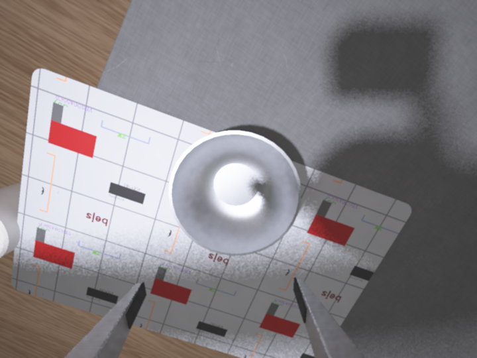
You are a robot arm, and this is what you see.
> How far away from the fingertips is the point at x=256, y=25?
0.259 m.
> How far ahead of your fingertips is the bowl seen at x=234, y=193, counting only the way the gripper faces?
0.187 m.
> Is the target, the point at x=430, y=209, left or right of where the fingers are?
Right.
> How far left/right, up/down and in/out from the fingertips is the point at x=140, y=140?
0.110 m to the left, then 0.043 m up, then 0.197 m forward.
> Could you work out how far sideways the hand needs to shift to line up with the bowl seen at x=234, y=193?
0.007 m to the right.
> Would the point at x=430, y=209 remain out ahead of the end effector after it moves 0.31 m forward?
No.
